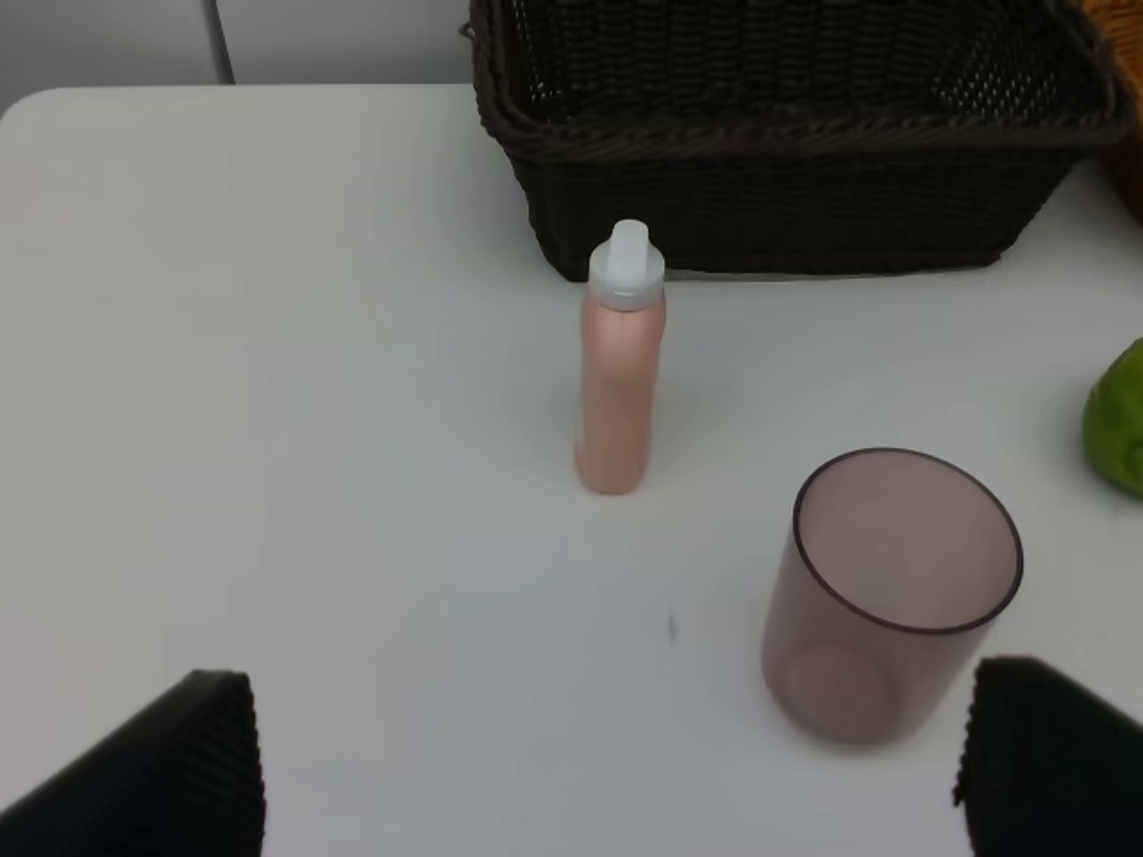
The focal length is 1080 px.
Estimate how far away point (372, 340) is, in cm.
52.5
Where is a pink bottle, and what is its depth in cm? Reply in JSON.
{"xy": [620, 375], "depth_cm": 41.4}
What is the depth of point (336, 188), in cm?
59.8
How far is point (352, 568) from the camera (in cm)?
44.3
